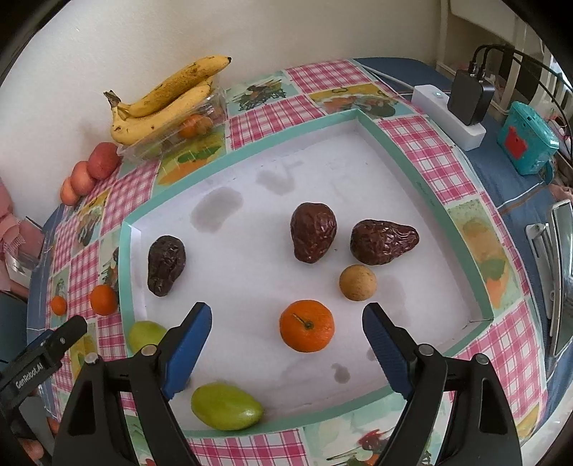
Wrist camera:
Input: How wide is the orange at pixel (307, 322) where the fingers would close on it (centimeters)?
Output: 3.6 cm.
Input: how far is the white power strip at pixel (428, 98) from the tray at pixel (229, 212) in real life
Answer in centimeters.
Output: 30.2 cm.
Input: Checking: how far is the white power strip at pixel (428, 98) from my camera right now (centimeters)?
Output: 20.0 cm.
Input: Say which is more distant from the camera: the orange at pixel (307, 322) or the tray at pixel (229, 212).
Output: The tray.
